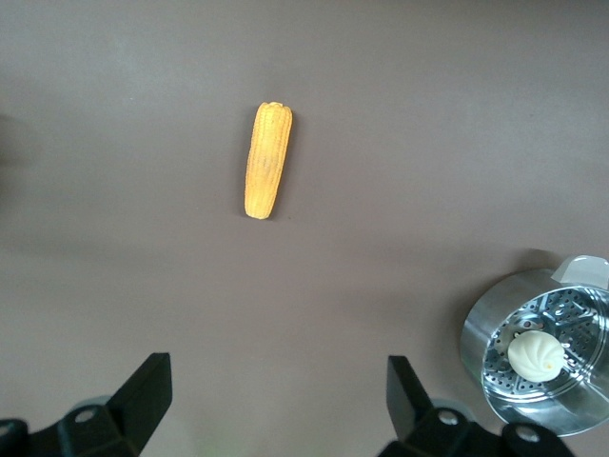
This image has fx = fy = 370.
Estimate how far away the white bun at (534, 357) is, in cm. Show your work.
True size ≈ 7.7 cm
Endpoints: (518, 374), (554, 338)
Size in pixels = sqrt((554 - 518)^2 + (374 - 338)^2) = 51 px
Distance from the camera = focal length * true size / size in pixels = 370 * 7.7 / 51 = 55.9 cm
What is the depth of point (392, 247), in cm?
55.6
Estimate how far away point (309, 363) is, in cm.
60.2
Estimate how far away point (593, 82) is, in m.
0.502
